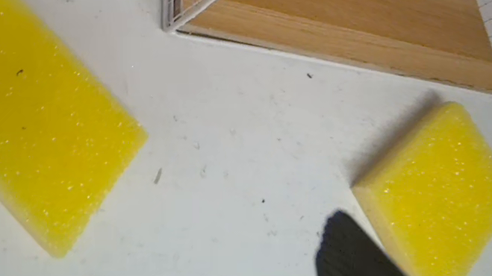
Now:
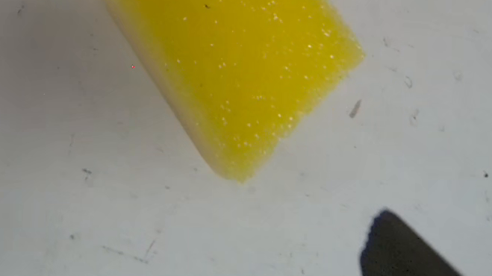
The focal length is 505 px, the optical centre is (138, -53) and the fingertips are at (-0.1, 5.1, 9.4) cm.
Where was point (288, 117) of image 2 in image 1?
[95, 196]
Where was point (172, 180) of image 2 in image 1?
[17, 271]
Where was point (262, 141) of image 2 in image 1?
[77, 220]
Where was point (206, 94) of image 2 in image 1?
[29, 195]
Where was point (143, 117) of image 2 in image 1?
out of view
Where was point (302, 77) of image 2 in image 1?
[103, 163]
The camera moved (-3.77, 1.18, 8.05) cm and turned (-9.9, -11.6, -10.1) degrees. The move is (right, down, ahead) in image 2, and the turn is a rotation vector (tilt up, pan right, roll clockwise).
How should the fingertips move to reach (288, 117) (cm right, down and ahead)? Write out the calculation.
Same point in image 1: (95, 196)
Lens distortion: small
With the camera's turn undone = (95, 196) rotated by (9.9, 11.6, 10.1) degrees = (164, 93)
Shift in x = 164 - 288 = -124 px
Pixels from centre = 164 - 138 = 26 px
Depth = (focal length * move right - pixels from centre * move ahead) / shift = (505 * (-3.77) - 26 * 8.05) / (-124) = (-1903.85 - 209.3) / (-124) = -2113.15 / (-124) = 17.0 cm
Right of the camera: about 5.1 cm
Down from the camera: about 5.4 cm
From the fingertips = (right, down, depth) - fingertips = (5.1, 5.4, 17.0) - (-0.1, 5.1, 9.4) = (5.2, 0.3, 7.6) cm
If I closed now, would that point be between the fingertips? no
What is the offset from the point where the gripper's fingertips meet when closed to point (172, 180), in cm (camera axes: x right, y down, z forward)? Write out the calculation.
Same point in image 1: (17, 271)
Lens distortion: small
With the camera's turn undone = (17, 271) rotated by (9.9, 11.6, 10.1) degrees = (86, 137)
Shift in x = 86 - 172 = -86 px
Pixels from centre = 86 - 138 = -52 px
Depth = (focal length * move right - pixels from centre * move ahead) / shift = (505 * (-3.77) - (-52) * 8.05) / (-86) = (-1903.85 - (-418.6)) / (-86) = -1485.25 / (-86) = 17.3 cm
Right of the camera: about 1.2 cm
Down from the camera: about 7.4 cm
From the fingertips = (right, down, depth) - fingertips = (1.2, 7.4, 17.3) - (-0.1, 5.1, 9.4) = (1.3, 2.3, 7.9) cm
If I closed now, would that point be between the fingertips? no
